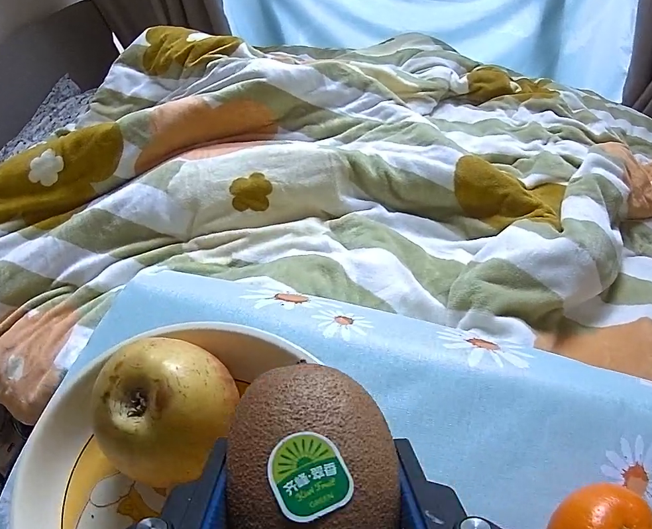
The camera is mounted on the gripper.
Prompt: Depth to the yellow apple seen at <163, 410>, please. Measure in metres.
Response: approximately 0.143 metres

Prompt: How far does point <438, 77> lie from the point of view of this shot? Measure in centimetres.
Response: approximately 83.2 centimetres

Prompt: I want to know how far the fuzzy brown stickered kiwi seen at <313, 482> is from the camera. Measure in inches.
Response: approximately 3.3 inches

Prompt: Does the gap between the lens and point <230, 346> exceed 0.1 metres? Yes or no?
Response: yes

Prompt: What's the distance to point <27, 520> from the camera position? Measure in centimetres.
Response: approximately 13.9 centimetres

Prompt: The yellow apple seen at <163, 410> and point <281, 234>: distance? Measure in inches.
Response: approximately 17.3 inches

